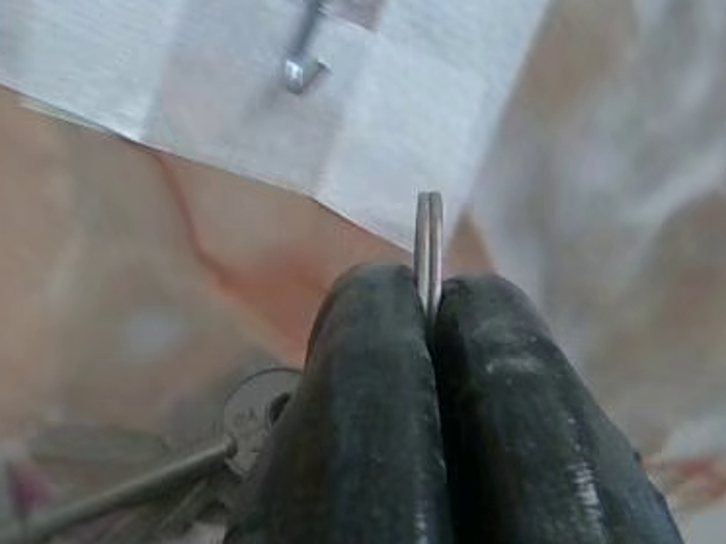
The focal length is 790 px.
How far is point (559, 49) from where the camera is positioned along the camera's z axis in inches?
6.33

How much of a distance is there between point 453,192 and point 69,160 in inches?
3.09

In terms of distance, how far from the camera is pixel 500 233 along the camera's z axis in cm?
18.0

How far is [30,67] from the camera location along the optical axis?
130 mm

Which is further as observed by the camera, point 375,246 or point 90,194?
point 375,246

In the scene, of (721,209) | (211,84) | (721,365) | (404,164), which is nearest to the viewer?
(211,84)

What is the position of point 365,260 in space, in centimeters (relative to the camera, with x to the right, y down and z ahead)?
(0.0, -0.3, 17.1)

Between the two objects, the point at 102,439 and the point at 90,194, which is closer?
the point at 90,194

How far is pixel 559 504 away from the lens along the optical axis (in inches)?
2.35

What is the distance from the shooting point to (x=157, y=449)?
0.175 meters

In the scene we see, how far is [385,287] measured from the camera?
8.5 cm

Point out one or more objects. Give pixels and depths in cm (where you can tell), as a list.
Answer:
- keys (131, 492): 17.7 cm
- thin metal key ring (428, 229)

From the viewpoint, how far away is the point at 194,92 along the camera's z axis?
0.462 ft

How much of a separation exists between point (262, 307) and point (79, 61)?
0.062 metres

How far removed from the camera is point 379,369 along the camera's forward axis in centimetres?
6.9

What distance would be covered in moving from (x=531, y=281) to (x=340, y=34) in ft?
0.258

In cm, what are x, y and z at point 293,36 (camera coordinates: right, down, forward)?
(-1.3, -4.3, 14.1)

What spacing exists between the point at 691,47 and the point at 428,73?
0.209 ft
